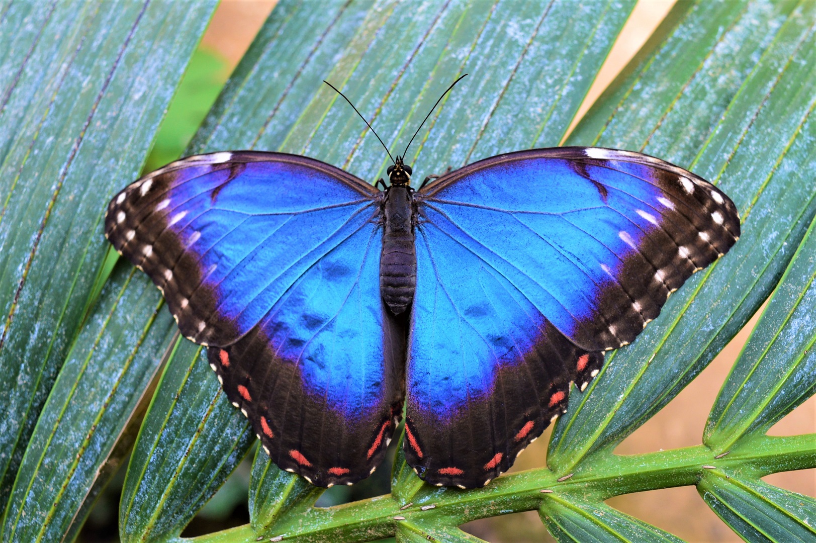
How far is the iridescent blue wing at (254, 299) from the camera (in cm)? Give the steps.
Endpoints: (155, 171), (376, 466)
Real size ≈ 7.6 cm
Size in pixels = √((376 − 155)² + (466 − 171)²) = 369 px
Focal length ≈ 1150 px
Depth = focal length × real size / size in pixels = 1150 × 7.6 / 369 = 23.7 cm
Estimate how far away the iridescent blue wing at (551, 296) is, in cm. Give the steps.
Endpoints: (410, 465), (703, 178)
Real size ≈ 7.9 cm
Size in pixels = √((703 − 410)² + (465 − 178)²) = 410 px
Depth = focal length × real size / size in pixels = 1150 × 7.9 / 410 = 22.2 cm
